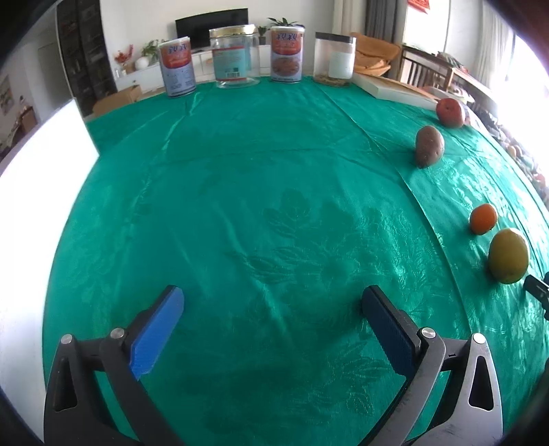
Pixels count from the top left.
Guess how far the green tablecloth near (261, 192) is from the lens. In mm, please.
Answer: 159 millimetres
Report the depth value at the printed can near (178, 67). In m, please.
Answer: 0.273 metres
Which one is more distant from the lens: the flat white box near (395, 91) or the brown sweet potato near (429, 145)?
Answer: the flat white box
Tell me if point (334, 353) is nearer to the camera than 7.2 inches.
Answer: yes
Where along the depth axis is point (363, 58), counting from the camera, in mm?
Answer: 1362 millimetres
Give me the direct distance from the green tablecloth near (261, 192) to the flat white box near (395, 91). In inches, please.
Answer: 15.0 inches
